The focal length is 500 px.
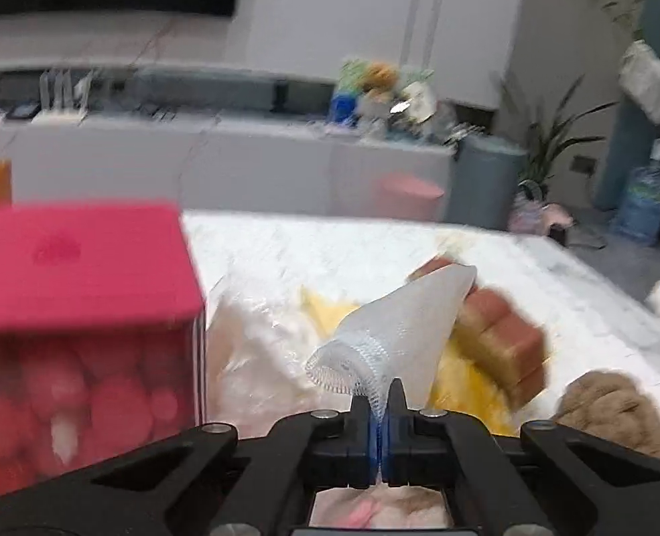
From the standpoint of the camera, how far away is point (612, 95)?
2.201 meters

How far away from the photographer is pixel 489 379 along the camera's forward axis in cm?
32.0

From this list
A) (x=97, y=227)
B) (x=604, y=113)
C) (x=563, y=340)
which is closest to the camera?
(x=97, y=227)

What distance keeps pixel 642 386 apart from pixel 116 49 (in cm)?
188.5

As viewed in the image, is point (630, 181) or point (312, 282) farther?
point (630, 181)

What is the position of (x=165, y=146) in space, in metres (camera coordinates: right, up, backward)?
(-0.556, 0.404, -1.602)

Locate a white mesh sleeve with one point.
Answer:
(406, 340)

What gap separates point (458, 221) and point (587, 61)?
1.168 metres

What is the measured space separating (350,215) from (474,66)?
870mm

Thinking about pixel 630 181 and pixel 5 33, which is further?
pixel 630 181

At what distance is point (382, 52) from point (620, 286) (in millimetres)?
1328

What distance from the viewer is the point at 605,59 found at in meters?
2.107

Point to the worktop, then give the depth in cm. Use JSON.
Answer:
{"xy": [583, 280], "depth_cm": 60.3}

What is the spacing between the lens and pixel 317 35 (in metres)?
1.786

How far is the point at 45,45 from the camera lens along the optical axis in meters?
1.538

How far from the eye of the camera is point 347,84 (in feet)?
6.165

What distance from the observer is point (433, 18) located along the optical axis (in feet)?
6.074

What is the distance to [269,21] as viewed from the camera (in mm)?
1722

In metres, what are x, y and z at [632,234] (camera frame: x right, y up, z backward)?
(1.646, 0.191, -2.410)
